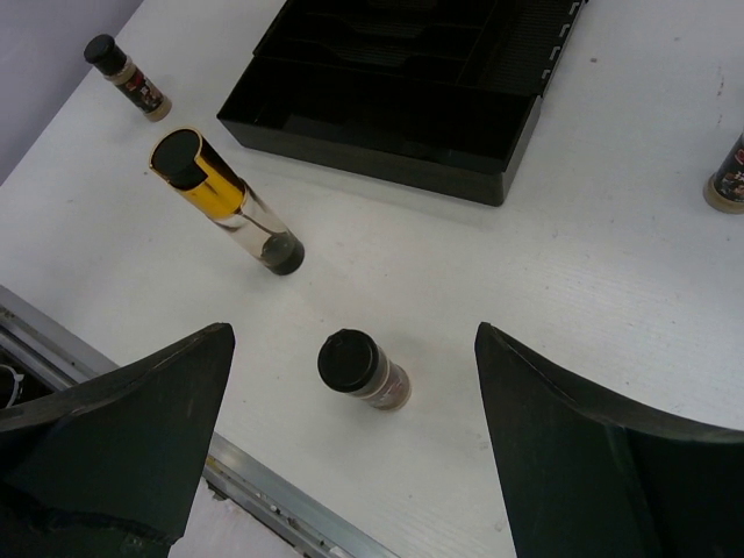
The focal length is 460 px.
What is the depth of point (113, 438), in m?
0.082
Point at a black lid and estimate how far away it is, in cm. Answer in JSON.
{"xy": [350, 355], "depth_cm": 29.0}
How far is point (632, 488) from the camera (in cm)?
6.2
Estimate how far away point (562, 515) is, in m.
0.085
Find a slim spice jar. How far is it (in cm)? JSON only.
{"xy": [101, 52], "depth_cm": 52.0}
